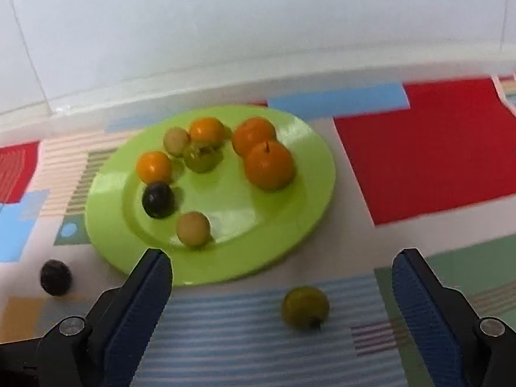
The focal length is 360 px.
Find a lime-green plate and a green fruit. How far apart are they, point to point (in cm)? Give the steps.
Lime-green plate: pixel (312, 197), depth ≈ 26.8 cm
Green fruit: pixel (304, 307), depth ≈ 19.2 cm
Difference in the image plane ≈ 5.5 cm
Depth difference = 26.8 - 19.2 = 7.6 cm
Distance = √(difference in the image plane² + depth difference²) = √(5.5² + 7.6²) = 9.4 cm
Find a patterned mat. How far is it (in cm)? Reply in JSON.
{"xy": [441, 150], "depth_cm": 32.0}
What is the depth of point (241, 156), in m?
0.322
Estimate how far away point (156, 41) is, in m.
0.356
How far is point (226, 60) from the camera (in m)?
0.379
